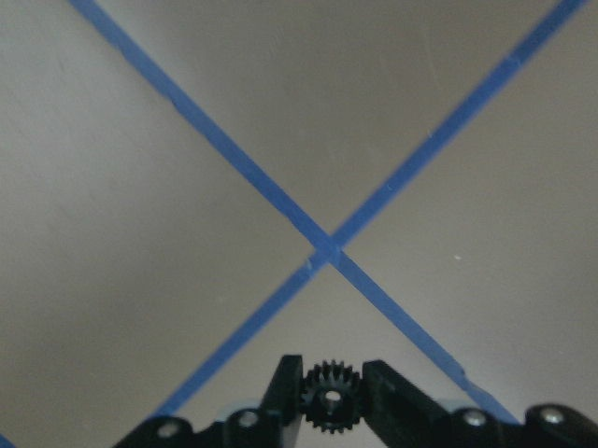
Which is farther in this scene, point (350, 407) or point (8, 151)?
point (8, 151)

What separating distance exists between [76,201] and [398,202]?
18.2cm

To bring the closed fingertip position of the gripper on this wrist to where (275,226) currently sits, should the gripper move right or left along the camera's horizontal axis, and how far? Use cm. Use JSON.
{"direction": "left", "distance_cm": 2.6}

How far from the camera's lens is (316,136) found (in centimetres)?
23.5

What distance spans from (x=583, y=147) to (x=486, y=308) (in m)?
0.101

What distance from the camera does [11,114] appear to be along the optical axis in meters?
0.241

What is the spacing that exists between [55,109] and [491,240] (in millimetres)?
251

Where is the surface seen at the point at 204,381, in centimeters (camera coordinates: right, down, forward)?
(-5.9, 9.6, 26.4)

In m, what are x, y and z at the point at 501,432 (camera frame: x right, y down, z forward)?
(0.048, 0.050, 0.104)

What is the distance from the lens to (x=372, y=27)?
22.3 centimetres

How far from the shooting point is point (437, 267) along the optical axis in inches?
9.63

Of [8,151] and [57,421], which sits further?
[57,421]

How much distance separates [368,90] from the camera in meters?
0.229

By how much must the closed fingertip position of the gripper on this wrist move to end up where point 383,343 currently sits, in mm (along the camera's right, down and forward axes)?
(37, 13, 94)

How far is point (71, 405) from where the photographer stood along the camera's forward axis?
0.892ft

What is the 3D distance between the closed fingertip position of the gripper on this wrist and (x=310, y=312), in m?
0.093

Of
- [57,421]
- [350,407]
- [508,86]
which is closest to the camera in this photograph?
[350,407]

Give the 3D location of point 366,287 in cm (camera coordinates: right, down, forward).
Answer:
(3.8, 3.6, 24.9)

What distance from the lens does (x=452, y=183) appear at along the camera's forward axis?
0.236 meters

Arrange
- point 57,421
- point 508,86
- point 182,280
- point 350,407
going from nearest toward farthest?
1. point 350,407
2. point 508,86
3. point 182,280
4. point 57,421

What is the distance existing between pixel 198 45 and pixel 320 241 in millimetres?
124

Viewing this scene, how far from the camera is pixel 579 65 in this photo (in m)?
0.222

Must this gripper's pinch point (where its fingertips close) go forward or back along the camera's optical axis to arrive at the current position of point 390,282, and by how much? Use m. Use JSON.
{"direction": "forward", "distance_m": 0.087}

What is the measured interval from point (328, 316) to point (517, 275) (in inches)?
4.27

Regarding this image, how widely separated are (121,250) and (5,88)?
109mm

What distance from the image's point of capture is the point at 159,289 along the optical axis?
25.5cm

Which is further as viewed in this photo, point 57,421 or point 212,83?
point 57,421
